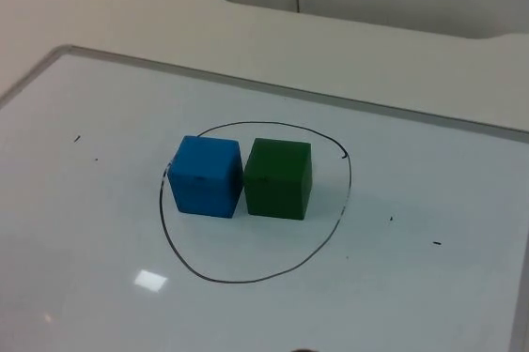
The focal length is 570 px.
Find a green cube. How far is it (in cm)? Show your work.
Pixel: (279, 177)
Endpoints: (274, 216), (281, 140)
Span in pixels = sqrt((281 - 274)**2 + (216 - 140)**2) = 76 px
True span ~ 6.7 cm
Distance = focal length * true span / span in pixels = 570 * 6.7 / 76 = 50.2 cm
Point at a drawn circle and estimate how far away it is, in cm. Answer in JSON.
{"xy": [189, 261], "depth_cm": 48.1}
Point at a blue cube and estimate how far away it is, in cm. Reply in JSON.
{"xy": [205, 176], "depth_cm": 47.5}
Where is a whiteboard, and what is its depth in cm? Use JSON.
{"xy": [451, 304], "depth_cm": 44.3}
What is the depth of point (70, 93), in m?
0.648
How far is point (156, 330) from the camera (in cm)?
43.7
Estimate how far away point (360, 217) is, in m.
0.507
